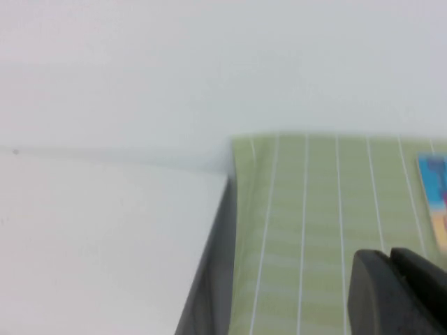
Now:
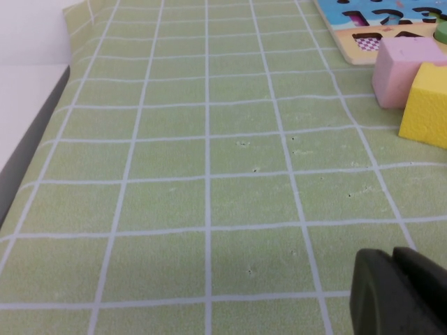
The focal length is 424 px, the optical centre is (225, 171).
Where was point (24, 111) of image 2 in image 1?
[204, 220]
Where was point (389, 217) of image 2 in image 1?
out of view
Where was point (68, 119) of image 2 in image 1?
[256, 268]
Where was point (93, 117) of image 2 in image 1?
[271, 268]
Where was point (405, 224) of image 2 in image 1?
out of view
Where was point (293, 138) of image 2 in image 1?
hidden
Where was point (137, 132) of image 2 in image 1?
[298, 285]
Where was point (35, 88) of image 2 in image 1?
[207, 199]
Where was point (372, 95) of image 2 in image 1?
out of view
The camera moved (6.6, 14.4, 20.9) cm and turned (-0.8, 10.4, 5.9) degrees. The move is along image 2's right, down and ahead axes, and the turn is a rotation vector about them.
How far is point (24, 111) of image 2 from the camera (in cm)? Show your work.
Same point in image 1: (204, 220)
Lens distortion: small
With the camera's turn undone = (204, 220) rotated by (0.8, -10.4, -5.9) degrees = (131, 221)
Shift in y = 221 − 111 = 110 px
Pixels from centre = 221 − 171 = 50 px
Depth = (focal length × move down − pixels from centre × move ahead) ÷ shift = (424 × 14.4 − 50 × 20.9) ÷ 110 = (6105.6 − 1045) ÷ 110 = 5060.6 ÷ 110 = 46.0 cm
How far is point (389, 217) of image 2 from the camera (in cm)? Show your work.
Same point in image 1: out of view, so can't triangulate
Estimated depth ≈ 21.9 cm
